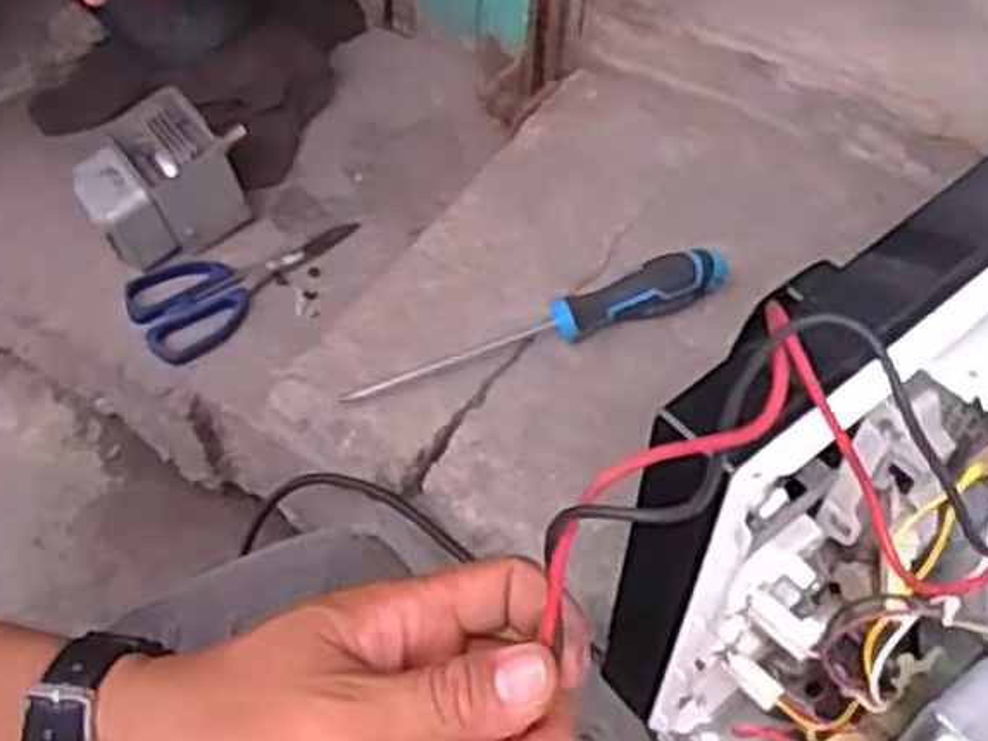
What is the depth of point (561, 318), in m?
0.715
